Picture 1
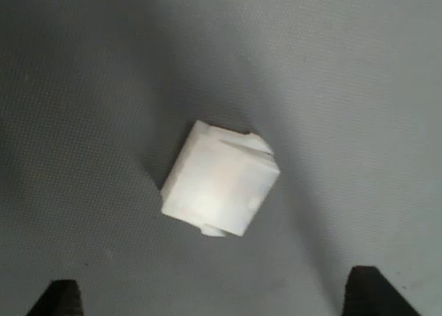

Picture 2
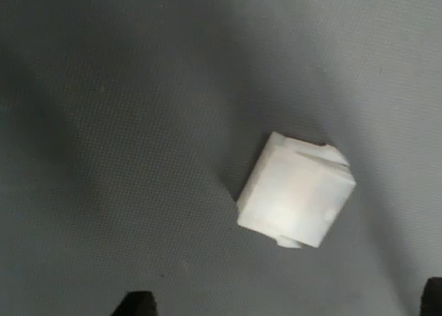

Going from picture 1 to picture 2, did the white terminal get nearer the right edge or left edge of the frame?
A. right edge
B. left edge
A
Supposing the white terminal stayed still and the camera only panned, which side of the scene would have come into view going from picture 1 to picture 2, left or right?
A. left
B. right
A
